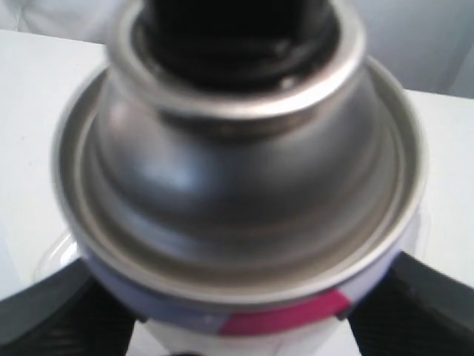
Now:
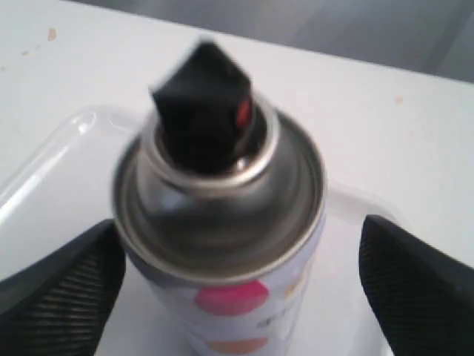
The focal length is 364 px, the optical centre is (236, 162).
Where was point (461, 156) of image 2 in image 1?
[460, 156]
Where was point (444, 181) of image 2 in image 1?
[446, 175]
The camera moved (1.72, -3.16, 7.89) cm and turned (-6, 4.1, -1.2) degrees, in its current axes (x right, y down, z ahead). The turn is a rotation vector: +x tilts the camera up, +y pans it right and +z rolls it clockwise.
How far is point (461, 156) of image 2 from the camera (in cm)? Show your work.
In image 1: (460, 156)
Lens distortion: small
With the camera's turn undone = (460, 156) rotated by (6, -4.1, 1.2) degrees = (427, 123)
Disparity in x = 427 - 461 = -34 px
Pixels from centre = 427 - 236 = 191 px
Depth = (focal length * move right - pixels from centre * move ahead) / disparity = (364 * 1.72 - 191 * 7.89) / (-34) = (626.08 - 1506.99) / (-34) = -880.91 / (-34) = 25.9 cm
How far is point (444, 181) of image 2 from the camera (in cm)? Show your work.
In image 1: (446, 175)
Lens distortion: small
With the camera's turn undone = (446, 175) rotated by (6, -4.1, 1.2) degrees = (413, 141)
Disparity in y = 141 - 181 = -40 px
Pixels from centre = 141 - 162 = -21 px
Depth = (focal length * move down - pixels from centre * move ahead) / disparity = (364 * (-3.16) - (-21) * 7.89) / (-40) = (-1150.24 - (-165.69)) / (-40) = -984.55 / (-40) = 24.6 cm
